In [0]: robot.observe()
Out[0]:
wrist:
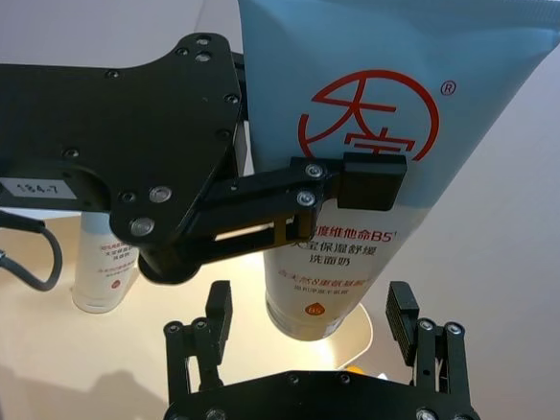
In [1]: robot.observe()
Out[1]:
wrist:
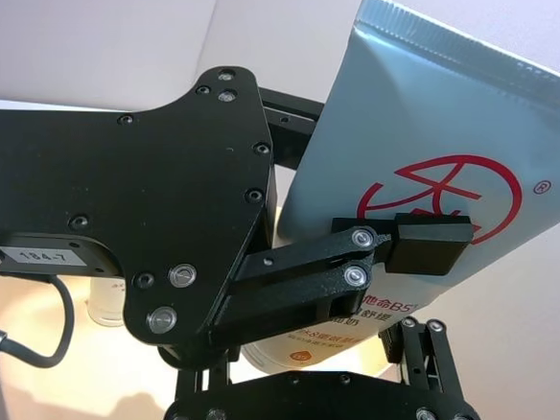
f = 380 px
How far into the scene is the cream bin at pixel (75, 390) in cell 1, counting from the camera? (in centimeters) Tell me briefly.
Estimated at 31.8 centimeters.
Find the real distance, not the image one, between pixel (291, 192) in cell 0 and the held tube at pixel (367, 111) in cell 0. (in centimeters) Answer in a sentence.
The distance is about 3.1 centimeters.
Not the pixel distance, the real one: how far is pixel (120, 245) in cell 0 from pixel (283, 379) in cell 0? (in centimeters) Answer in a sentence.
They're about 26.9 centimeters apart.
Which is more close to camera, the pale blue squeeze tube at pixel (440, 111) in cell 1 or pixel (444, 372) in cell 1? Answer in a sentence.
The pale blue squeeze tube at pixel (440, 111) in cell 1 sits closer.
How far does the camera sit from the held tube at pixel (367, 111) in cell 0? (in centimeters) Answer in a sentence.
The depth is 9.6 centimeters.
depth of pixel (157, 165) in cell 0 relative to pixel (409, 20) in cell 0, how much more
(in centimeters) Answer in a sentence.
That's about 2.8 centimeters.
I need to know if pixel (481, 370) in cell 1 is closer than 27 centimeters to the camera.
No.
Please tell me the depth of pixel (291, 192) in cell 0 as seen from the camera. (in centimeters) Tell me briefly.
About 11.1 centimeters from the camera.
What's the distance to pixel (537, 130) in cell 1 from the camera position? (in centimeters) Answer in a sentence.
The depth is 7.4 centimeters.
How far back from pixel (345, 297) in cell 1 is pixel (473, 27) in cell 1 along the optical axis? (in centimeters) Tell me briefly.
Something like 25.6 centimeters.
